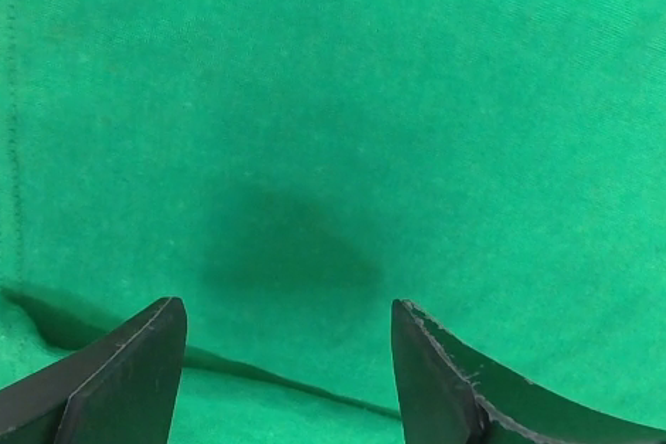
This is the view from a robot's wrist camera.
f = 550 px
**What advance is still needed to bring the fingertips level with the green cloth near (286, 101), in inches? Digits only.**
1.6

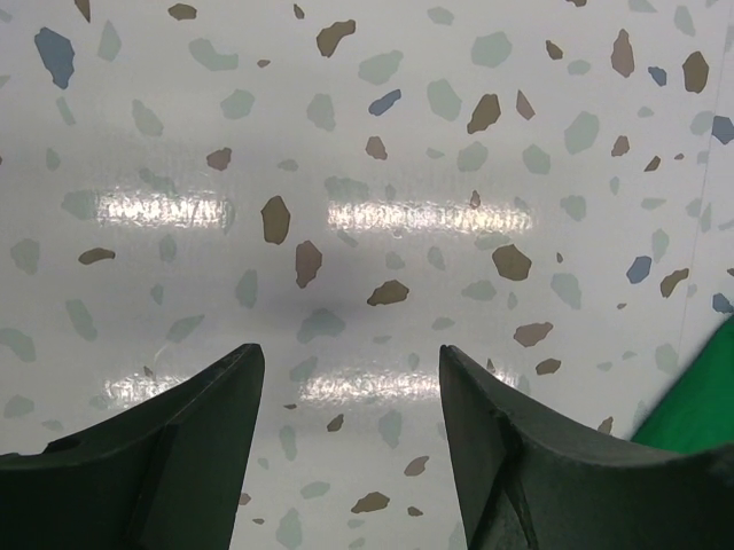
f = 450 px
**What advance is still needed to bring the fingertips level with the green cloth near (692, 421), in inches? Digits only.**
0.7

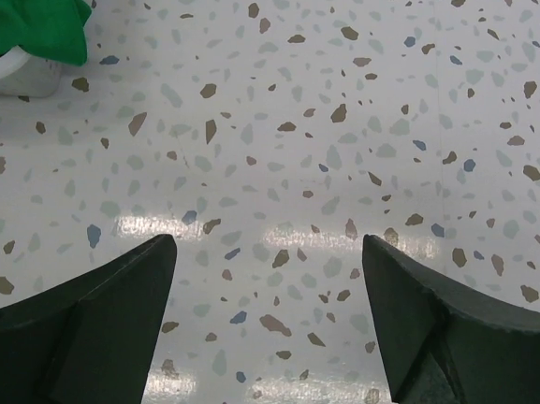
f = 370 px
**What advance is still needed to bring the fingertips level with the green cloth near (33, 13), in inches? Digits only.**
7.5

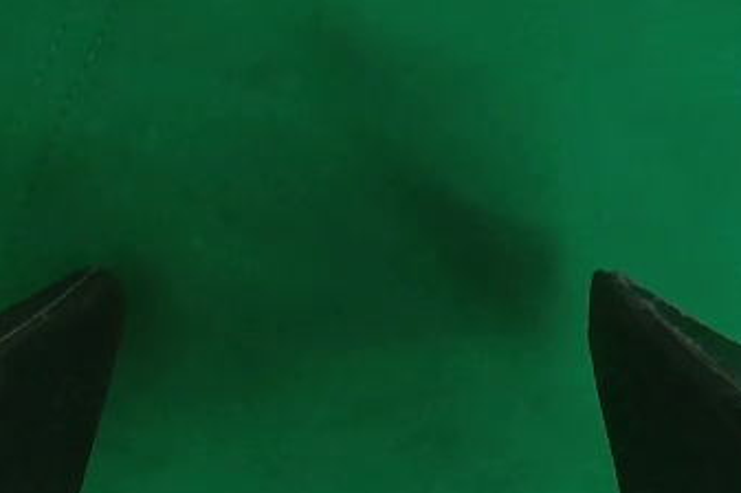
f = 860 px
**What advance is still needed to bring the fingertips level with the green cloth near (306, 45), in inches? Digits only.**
1.3

